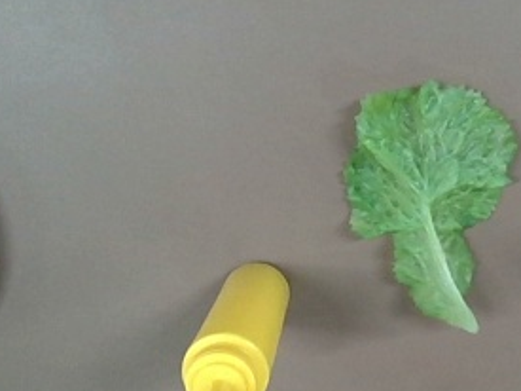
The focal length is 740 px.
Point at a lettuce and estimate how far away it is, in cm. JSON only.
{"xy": [425, 181], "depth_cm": 49.1}
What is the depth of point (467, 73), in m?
0.50
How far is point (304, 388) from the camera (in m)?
0.56
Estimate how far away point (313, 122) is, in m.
0.50
